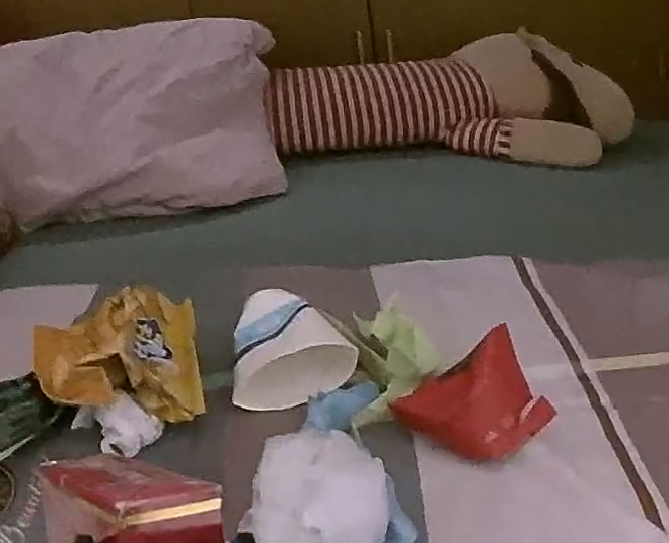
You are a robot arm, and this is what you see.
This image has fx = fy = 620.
What depth would a depth sensor at the camera report for the spot at (52, 201), in cm? Use a full sentence.
The range from the camera to the spot at (52, 201) is 78.1 centimetres.
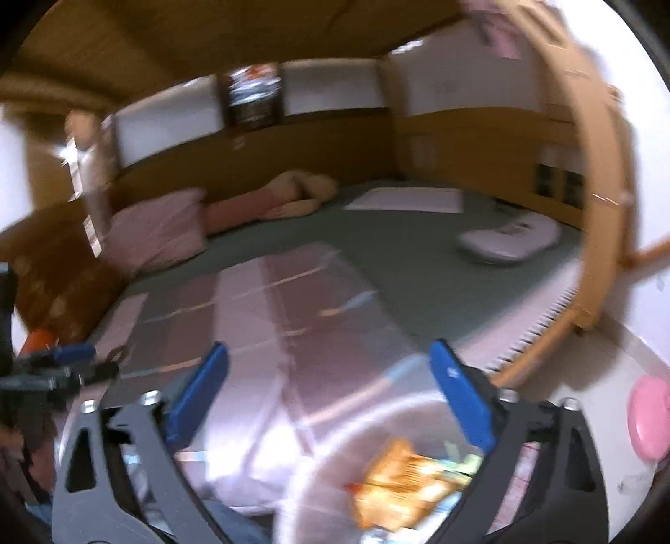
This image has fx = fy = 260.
What depth would a depth sensor at the camera report for the spot at (176, 147), in cm? Use a full sentence.
The range from the camera to the spot at (176, 147) is 123.2 centimetres.
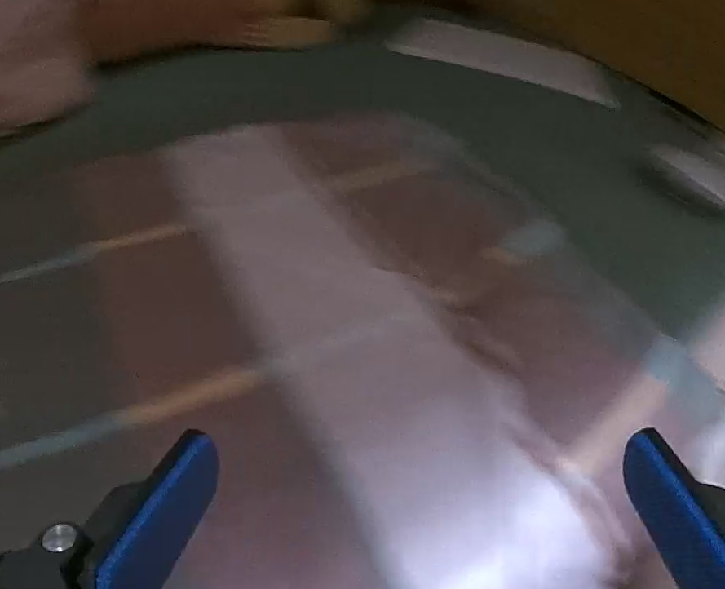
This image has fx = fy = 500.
What depth would a depth sensor at the camera report for the spot at (157, 116), in cm? Use a full sentence.
The range from the camera to the spot at (157, 116) is 69.3 centimetres.
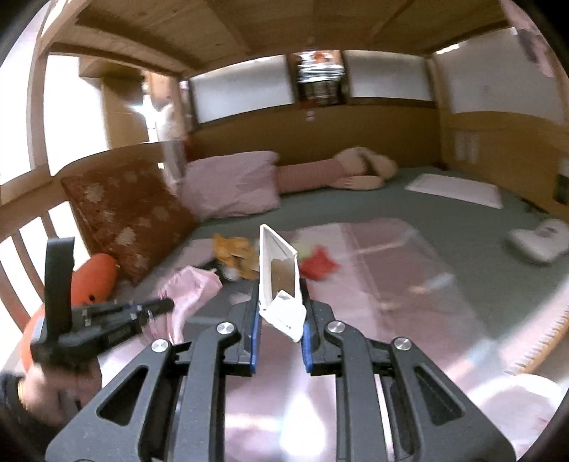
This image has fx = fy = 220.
What depth would a depth sensor at the camera report for the spot at (256, 195), in cm? Use a full sentence.
The range from the camera to the spot at (256, 195) is 98.6 centimetres.
